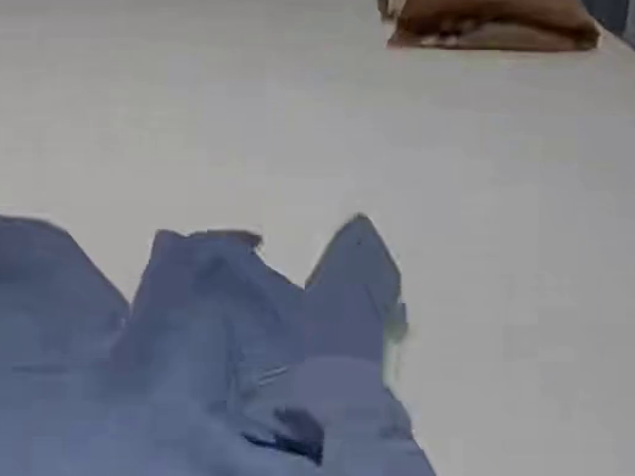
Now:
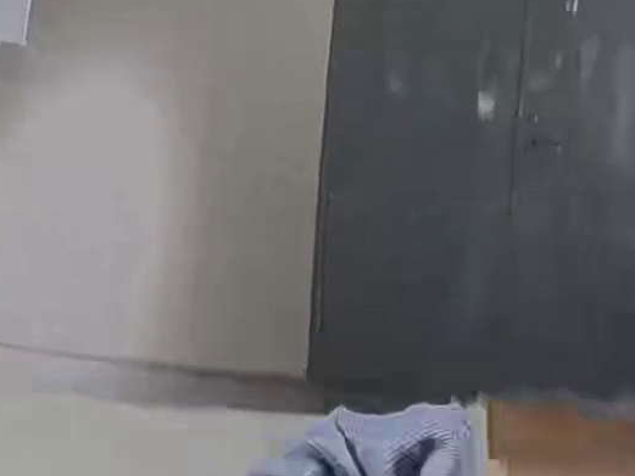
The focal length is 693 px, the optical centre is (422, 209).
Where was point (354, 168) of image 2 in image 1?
out of view
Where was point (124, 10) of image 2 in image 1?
out of view
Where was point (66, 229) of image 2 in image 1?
out of view
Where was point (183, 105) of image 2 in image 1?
out of view
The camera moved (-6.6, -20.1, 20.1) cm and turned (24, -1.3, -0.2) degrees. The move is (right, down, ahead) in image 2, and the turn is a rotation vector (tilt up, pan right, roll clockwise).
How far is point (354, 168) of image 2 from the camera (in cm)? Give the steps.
In image 1: out of view, so can't triangulate
Depth by eye ≈ 257.3 cm
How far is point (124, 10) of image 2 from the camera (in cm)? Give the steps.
In image 1: out of view, so can't triangulate
Depth by eye ≈ 242.1 cm
